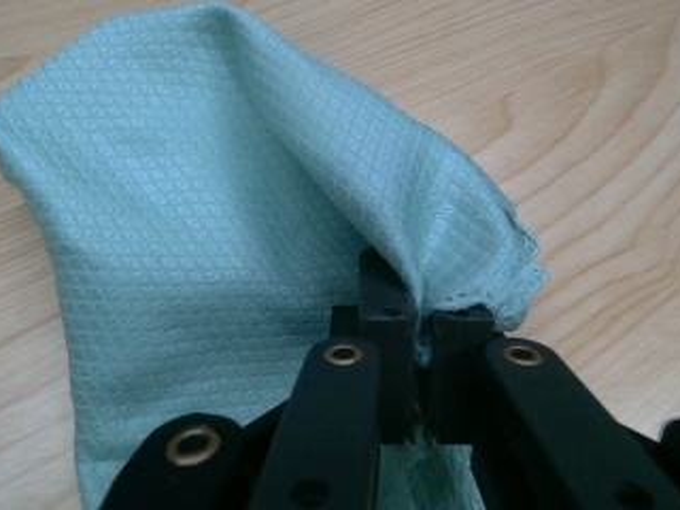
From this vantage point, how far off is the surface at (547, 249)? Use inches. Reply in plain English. The surface at (547, 249) lies at roughly 5.1 inches from the camera.
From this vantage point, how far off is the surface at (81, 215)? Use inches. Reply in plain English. The surface at (81, 215) lies at roughly 3.8 inches from the camera.
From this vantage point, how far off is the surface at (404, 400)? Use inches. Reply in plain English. The surface at (404, 400) lies at roughly 3.0 inches from the camera.
